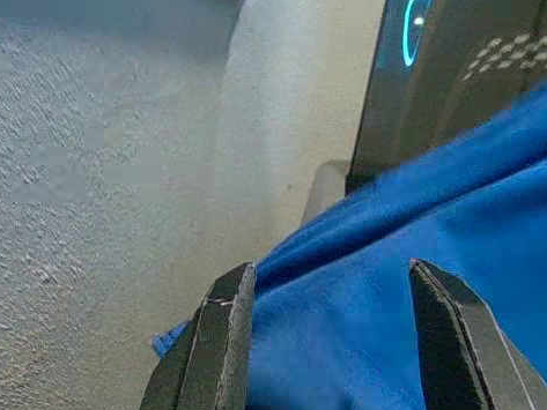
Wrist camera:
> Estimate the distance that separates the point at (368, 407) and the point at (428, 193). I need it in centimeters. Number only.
7
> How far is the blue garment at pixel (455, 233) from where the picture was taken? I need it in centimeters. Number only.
14
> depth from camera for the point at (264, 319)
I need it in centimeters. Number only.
14
